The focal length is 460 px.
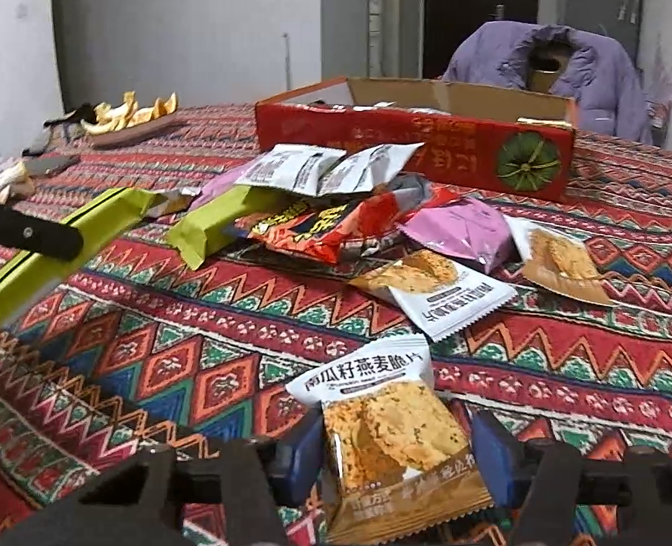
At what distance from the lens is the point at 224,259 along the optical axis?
0.325m

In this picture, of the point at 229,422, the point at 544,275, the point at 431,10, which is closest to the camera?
the point at 229,422

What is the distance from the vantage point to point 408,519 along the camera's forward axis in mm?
112

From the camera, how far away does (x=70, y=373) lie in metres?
0.227

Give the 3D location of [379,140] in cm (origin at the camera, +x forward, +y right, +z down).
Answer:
(43.1, 3.9, -12.7)

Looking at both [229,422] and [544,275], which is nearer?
[229,422]

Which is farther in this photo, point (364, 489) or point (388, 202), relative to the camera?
point (388, 202)

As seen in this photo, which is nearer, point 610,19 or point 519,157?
point 519,157

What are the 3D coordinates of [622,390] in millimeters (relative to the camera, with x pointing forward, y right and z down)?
(185, 137, 55)

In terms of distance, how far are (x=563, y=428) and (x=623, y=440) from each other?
1.13 inches

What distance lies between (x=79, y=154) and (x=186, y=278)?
51.3 centimetres

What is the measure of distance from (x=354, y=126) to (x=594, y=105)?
3.143 ft

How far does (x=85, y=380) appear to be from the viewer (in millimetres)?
221

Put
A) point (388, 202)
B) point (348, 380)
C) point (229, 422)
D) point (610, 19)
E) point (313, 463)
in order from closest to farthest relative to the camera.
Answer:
point (313, 463) → point (348, 380) → point (229, 422) → point (388, 202) → point (610, 19)

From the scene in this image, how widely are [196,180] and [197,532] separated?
0.401 metres

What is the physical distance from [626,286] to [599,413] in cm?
12.4

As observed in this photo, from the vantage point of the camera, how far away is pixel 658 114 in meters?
1.593

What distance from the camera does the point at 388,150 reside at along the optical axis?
32.3cm

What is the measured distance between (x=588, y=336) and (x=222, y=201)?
0.875ft

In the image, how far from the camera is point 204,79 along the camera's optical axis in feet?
10.380

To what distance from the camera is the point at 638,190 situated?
0.412m

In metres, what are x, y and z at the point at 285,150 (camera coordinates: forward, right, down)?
(0.375, -0.044, -0.102)

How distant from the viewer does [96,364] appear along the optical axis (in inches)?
9.12
